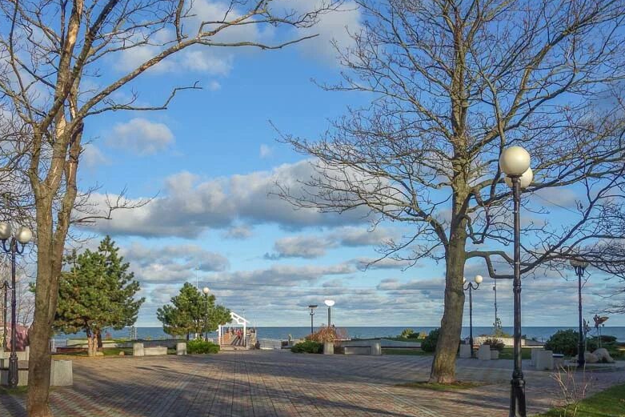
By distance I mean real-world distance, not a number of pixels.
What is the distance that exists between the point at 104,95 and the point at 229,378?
12.9 metres

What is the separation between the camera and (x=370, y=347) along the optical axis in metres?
38.7

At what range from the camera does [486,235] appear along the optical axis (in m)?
18.3

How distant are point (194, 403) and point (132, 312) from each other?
80.6ft

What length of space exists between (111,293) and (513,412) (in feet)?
98.7

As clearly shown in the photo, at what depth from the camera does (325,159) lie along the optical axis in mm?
19316

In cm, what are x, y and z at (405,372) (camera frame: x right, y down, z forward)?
(325, 575, 2506)

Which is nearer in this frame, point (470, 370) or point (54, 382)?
point (54, 382)

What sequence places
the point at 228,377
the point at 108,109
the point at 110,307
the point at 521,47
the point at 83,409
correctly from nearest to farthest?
1. the point at 108,109
2. the point at 83,409
3. the point at 521,47
4. the point at 228,377
5. the point at 110,307

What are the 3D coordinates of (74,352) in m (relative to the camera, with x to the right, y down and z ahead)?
(-13.51, 8.15, 40.02)

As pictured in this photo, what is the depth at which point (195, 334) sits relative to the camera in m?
48.5

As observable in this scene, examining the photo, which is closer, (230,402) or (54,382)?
(230,402)

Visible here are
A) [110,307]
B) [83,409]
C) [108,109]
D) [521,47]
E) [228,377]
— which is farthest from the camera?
[110,307]

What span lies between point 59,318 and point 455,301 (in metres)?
24.6

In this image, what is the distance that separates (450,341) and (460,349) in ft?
54.3

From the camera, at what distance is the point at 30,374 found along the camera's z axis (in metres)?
11.9

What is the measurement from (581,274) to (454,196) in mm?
10722

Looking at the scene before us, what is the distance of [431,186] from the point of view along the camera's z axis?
62.3ft

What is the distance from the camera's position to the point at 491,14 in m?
18.3

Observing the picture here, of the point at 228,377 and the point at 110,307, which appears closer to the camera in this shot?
the point at 228,377

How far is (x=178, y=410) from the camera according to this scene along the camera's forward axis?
1471cm

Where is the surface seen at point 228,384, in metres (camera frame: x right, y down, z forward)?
(-2.42, 5.06, 20.43)

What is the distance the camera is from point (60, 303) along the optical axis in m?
36.5
